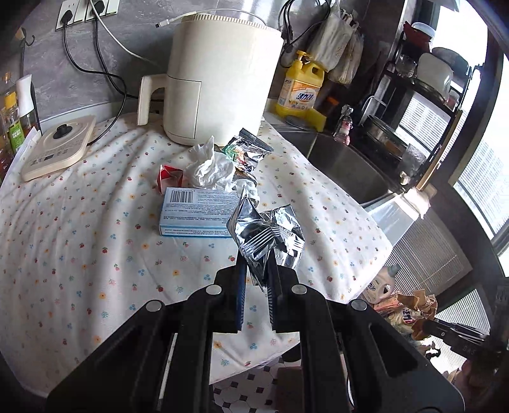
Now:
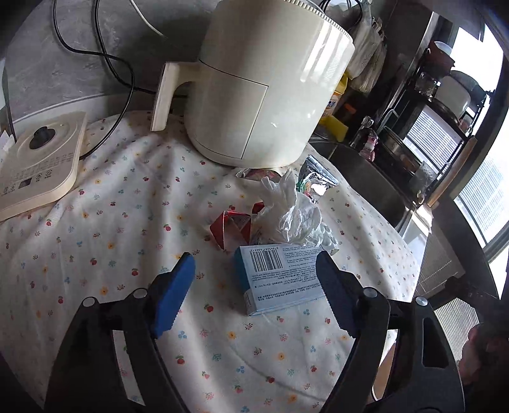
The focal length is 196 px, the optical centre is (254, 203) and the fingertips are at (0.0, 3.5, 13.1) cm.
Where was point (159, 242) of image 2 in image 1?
[121, 186]
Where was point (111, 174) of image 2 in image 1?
[106, 152]
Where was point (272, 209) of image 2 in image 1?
[195, 164]
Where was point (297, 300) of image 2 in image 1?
[195, 226]
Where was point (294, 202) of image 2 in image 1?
[211, 158]
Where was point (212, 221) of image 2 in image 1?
[158, 175]
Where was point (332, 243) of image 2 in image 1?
[250, 193]
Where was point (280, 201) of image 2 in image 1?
[202, 159]
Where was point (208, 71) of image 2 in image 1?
[168, 78]
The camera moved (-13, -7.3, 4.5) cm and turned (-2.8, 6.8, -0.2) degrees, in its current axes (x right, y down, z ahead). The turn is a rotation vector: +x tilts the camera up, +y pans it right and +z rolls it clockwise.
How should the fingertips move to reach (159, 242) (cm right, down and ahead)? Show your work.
In image 1: (121, 186)
Lens distortion: too large to triangulate
Depth by eye ≈ 16.7 cm
Right of the camera ≈ -8.9 cm
Down from the camera ≈ 3.7 cm
Offset = (right, down, depth) - fingertips = (-8.9, 3.7, 16.7) - (0.0, 3.5, 13.1) = (-8.9, 0.2, 3.6) cm
Is that point where the fingertips would close? no
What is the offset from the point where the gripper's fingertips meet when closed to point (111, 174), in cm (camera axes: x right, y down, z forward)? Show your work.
In image 1: (106, 152)
Lens distortion: too large to triangulate
Depth by eye ≈ 19.6 cm
Right of the camera ≈ -17.9 cm
Down from the camera ≈ -3.6 cm
Offset = (right, down, depth) - fingertips = (-17.9, -3.6, 19.6) - (0.0, 3.5, 13.1) = (-17.9, -7.1, 6.5) cm
Is that point where the fingertips would close? no
